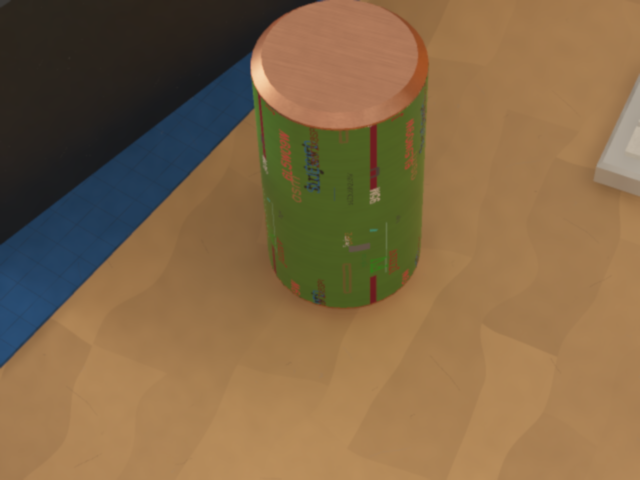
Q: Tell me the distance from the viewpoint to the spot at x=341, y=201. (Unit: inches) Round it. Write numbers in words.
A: twenty-two inches
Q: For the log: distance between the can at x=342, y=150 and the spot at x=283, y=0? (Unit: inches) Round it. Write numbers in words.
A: eight inches
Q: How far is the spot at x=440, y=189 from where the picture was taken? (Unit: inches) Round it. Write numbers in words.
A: twenty-six inches
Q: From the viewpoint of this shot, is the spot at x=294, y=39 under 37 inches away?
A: yes
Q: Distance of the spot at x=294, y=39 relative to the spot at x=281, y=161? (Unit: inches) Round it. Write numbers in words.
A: two inches
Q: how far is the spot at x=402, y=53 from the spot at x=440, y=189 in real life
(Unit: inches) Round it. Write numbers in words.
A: five inches
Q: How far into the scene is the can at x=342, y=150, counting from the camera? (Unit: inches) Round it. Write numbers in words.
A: twenty-one inches
